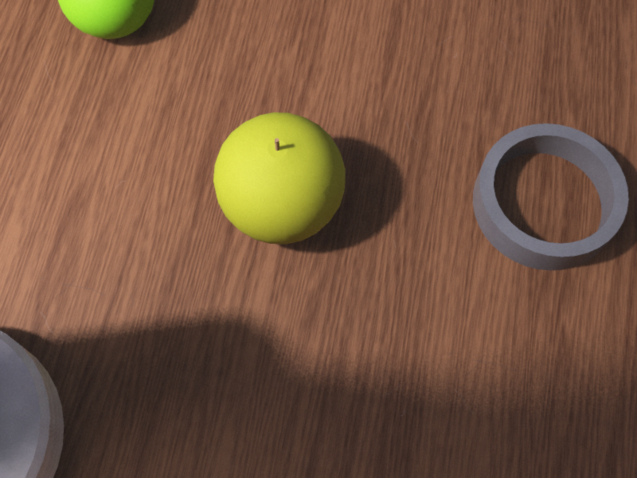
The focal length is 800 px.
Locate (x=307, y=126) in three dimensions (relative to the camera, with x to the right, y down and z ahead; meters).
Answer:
(-0.006, -0.066, 0.473)

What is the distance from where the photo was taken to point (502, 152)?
1.695 feet

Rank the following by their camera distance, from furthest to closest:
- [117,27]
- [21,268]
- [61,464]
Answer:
[117,27]
[21,268]
[61,464]

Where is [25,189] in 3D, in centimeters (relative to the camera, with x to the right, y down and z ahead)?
(-19.3, -3.3, 53.0)

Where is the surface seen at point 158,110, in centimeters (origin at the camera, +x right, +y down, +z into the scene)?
(-11.1, -8.9, 55.4)

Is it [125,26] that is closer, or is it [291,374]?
[291,374]

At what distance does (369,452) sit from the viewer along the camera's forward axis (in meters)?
0.47

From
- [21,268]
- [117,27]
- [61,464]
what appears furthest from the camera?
[117,27]

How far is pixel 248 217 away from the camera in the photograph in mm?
466

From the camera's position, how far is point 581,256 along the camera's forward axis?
0.49 m

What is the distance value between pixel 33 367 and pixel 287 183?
176mm

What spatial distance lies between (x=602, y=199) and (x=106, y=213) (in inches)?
12.79

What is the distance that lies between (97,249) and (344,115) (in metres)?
0.19

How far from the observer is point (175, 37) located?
57.8 centimetres

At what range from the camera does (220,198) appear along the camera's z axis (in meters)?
0.48

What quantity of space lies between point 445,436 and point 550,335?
0.09 m

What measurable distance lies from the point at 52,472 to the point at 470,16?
0.42m

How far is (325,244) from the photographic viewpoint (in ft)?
1.70

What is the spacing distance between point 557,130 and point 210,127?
231 millimetres

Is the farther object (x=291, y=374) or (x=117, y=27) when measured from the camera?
(x=117, y=27)

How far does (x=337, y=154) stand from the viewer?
0.48 m

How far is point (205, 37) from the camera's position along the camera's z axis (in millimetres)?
578

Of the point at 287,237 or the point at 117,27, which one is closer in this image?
the point at 287,237
